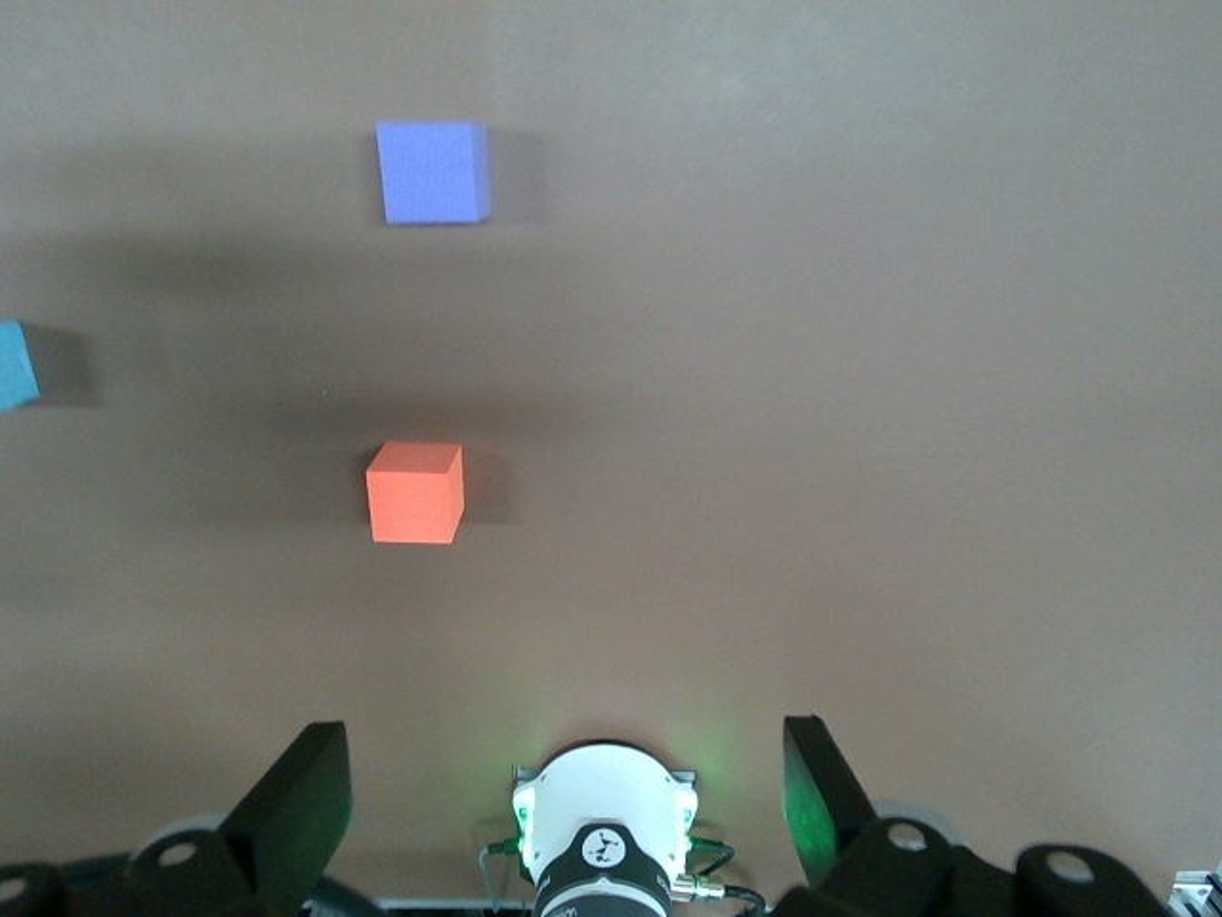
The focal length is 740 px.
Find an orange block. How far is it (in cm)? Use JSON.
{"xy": [417, 491], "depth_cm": 56.1}
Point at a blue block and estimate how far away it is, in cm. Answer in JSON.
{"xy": [16, 365], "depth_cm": 56.1}
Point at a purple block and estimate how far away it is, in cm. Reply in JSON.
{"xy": [430, 172], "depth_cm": 46.8}
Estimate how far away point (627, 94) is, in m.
0.500
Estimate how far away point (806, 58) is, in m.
0.490
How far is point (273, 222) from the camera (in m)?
0.535
